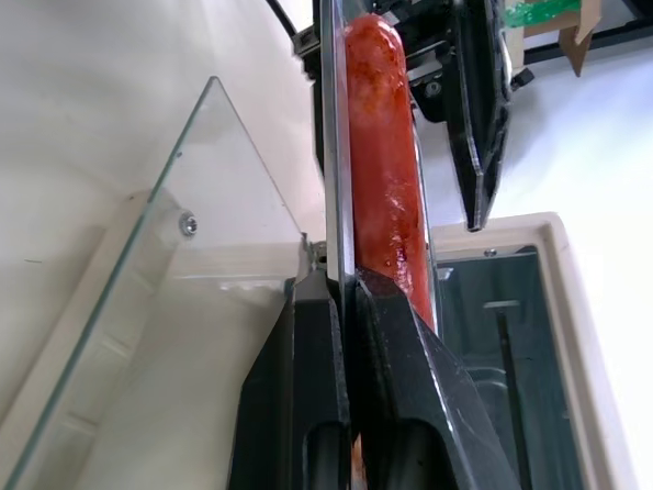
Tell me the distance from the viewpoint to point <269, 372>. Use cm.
6 cm.
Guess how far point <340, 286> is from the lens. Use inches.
3 in.
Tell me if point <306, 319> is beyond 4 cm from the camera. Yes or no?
Yes.
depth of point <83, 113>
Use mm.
173 mm.
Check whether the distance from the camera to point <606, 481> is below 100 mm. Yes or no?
No.
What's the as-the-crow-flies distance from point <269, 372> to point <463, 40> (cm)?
12 cm.
